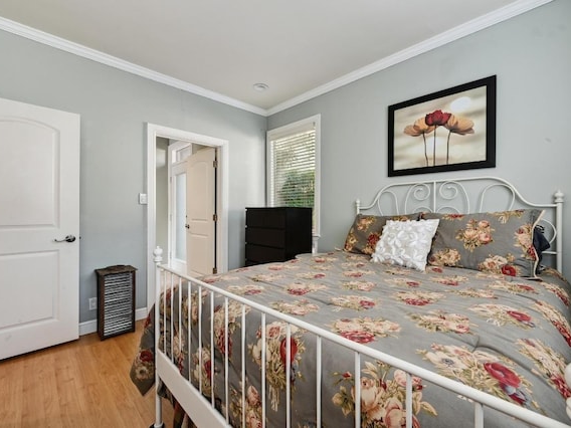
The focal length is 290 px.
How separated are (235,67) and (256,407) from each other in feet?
9.44

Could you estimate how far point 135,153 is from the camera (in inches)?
114

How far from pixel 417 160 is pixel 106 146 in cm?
284

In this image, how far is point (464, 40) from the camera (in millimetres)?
2215

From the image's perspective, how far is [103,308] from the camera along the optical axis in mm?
2500

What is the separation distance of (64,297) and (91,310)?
0.32 m

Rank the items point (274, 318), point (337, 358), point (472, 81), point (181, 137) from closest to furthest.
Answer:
point (337, 358)
point (274, 318)
point (472, 81)
point (181, 137)

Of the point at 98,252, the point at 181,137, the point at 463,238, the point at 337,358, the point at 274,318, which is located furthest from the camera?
the point at 181,137

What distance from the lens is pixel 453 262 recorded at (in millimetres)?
1794

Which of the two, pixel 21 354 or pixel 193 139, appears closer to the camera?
pixel 21 354

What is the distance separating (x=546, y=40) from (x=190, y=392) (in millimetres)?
2938

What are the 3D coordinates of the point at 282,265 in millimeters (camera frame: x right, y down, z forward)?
(-14, 350, 1944)

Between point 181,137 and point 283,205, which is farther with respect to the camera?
point 283,205

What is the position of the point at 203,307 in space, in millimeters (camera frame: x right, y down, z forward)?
(-360, 415, 1279)

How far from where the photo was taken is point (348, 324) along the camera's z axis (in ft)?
3.04

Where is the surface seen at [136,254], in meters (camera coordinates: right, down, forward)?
(-1.48, 0.41, 2.90)

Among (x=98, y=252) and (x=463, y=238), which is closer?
(x=463, y=238)

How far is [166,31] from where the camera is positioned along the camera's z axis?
91.5 inches

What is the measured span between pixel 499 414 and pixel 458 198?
205 centimetres

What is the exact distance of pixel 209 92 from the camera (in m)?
3.43

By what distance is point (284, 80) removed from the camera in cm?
315

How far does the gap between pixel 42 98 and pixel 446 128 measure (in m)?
3.33

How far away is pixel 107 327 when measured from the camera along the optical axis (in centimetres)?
252
